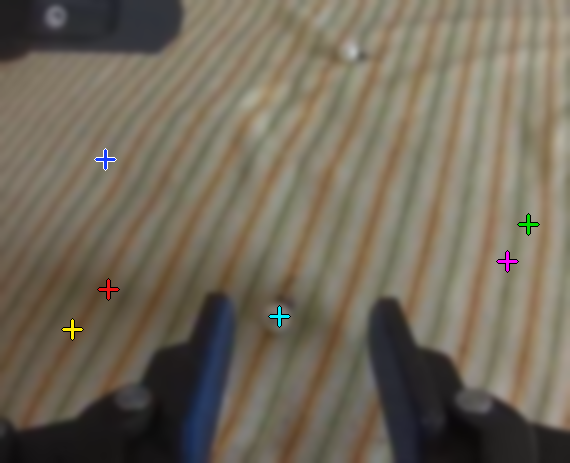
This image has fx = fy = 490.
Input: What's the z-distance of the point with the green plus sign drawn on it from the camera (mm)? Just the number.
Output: 145
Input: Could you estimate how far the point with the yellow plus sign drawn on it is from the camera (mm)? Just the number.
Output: 144
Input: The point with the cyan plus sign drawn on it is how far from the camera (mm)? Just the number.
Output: 139
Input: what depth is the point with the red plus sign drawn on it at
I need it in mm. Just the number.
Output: 150
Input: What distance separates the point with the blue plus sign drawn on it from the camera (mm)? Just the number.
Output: 178
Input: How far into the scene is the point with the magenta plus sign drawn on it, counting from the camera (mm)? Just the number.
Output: 139
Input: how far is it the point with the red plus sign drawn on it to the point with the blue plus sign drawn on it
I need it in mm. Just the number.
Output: 55
